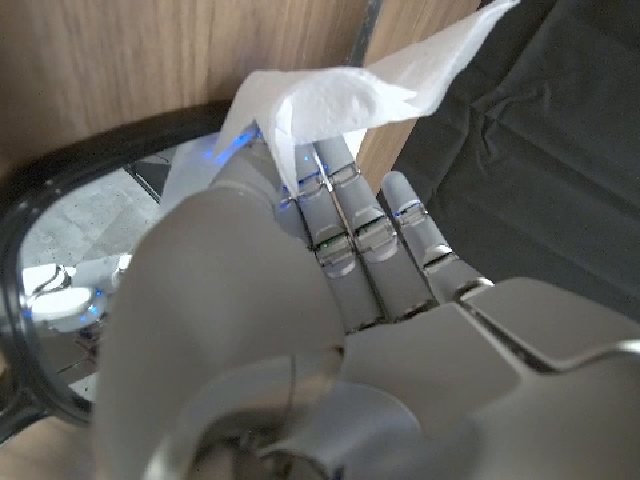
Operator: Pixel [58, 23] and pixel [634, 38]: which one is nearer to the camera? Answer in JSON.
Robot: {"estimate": "pixel [58, 23]"}
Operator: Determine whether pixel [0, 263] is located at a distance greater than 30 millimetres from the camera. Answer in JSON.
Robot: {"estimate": true}
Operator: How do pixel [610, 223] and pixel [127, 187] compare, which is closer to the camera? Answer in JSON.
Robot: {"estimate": "pixel [127, 187]"}
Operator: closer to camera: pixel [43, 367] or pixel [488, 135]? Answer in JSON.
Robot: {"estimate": "pixel [43, 367]"}
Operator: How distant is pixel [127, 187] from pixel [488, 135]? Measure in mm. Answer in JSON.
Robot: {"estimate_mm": 432}
